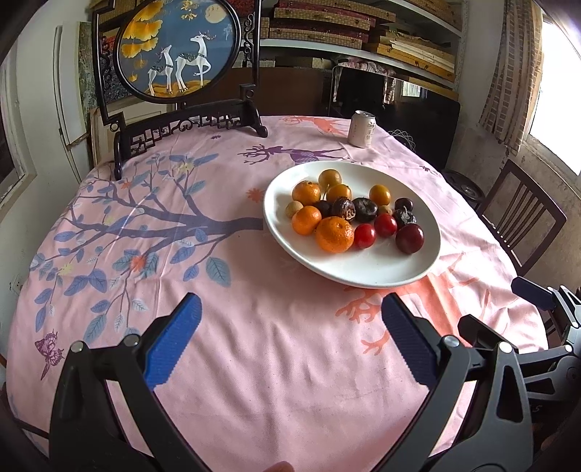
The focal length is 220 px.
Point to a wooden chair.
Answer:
(519,217)

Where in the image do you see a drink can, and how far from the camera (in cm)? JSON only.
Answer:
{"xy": [361, 129], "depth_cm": 49.8}

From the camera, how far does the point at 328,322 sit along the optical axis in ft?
0.683

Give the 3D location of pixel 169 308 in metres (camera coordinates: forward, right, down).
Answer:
(0.199, -0.126, 0.082)

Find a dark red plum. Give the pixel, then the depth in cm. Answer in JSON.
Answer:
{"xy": [410, 239], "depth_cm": 25.5}

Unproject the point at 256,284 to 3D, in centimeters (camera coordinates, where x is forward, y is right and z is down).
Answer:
(23.4, -3.6, 5.8)

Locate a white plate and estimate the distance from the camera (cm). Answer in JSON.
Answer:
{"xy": [381, 269], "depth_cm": 25.1}

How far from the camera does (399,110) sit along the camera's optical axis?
108.5 centimetres

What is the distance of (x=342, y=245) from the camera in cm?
24.6

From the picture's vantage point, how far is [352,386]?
0.160 metres

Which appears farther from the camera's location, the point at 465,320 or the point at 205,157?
the point at 205,157

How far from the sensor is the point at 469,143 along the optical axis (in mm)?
1115

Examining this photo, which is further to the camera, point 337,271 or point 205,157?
point 205,157

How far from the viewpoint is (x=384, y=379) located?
0.535ft

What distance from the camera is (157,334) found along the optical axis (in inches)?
2.77

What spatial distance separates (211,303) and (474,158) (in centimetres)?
174.4

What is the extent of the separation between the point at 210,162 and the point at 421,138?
4.455 feet

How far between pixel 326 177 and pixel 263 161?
0.465ft

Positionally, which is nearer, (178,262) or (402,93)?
(178,262)

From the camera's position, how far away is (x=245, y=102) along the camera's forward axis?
1.673 ft

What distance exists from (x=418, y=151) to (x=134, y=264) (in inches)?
61.29
